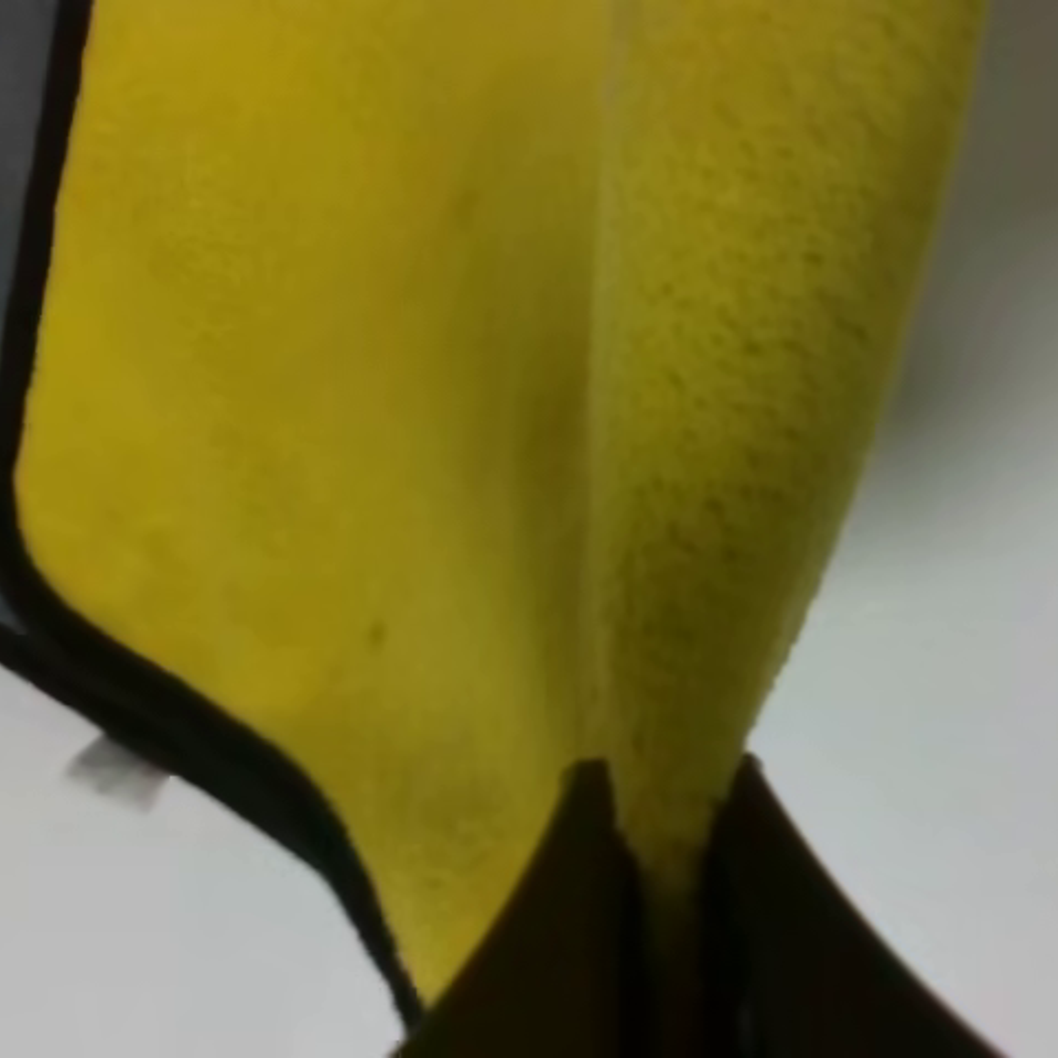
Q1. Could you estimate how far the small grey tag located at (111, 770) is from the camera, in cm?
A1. The depth is 29.2 centimeters.

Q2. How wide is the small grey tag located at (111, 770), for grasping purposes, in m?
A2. Maybe 0.012 meters.

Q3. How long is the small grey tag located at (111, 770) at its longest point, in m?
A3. It's about 0.019 meters long.

